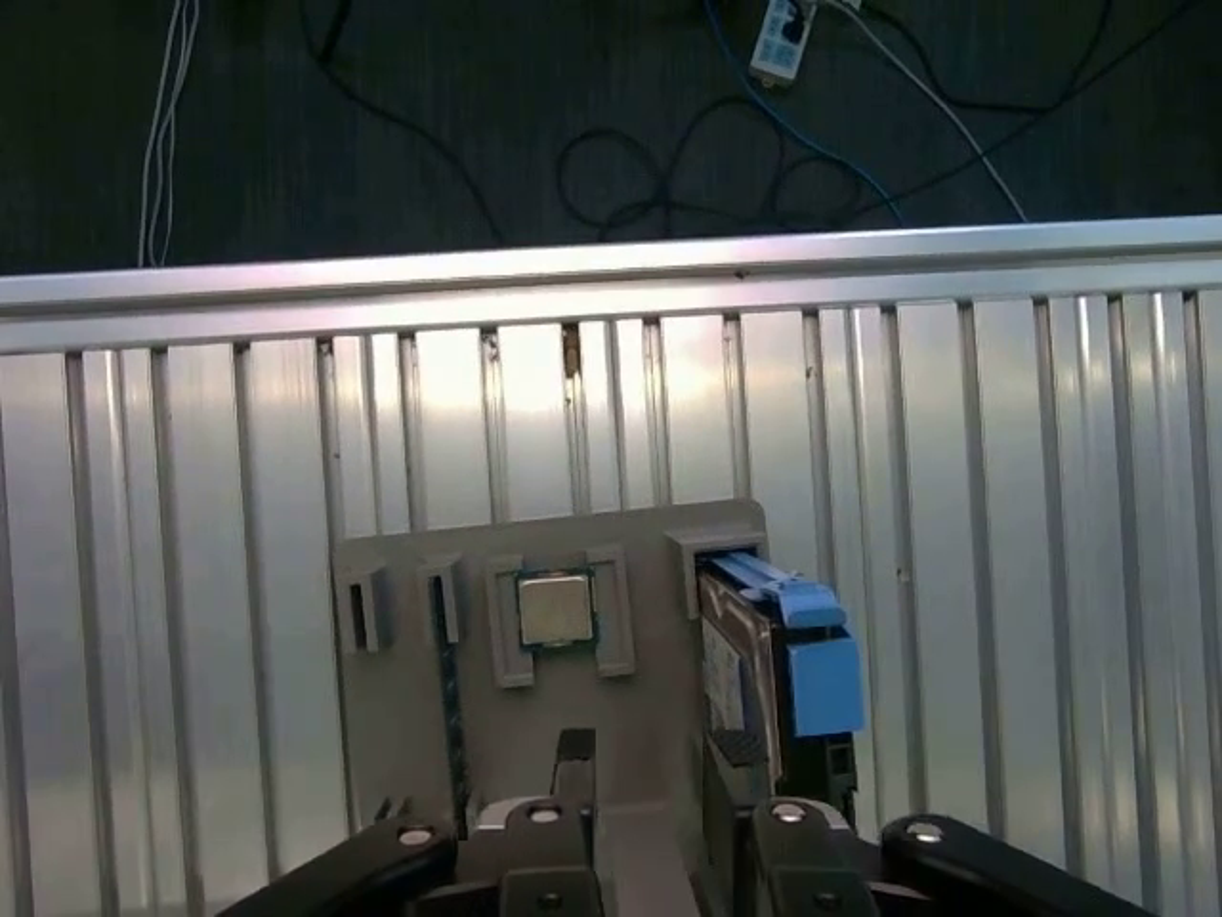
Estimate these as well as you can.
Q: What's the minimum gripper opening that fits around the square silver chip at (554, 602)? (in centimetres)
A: 3.3 cm
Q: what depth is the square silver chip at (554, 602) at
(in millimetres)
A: 350 mm
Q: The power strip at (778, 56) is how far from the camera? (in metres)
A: 1.208 m
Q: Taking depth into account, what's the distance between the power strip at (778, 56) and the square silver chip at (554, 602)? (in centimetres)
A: 116.4 cm
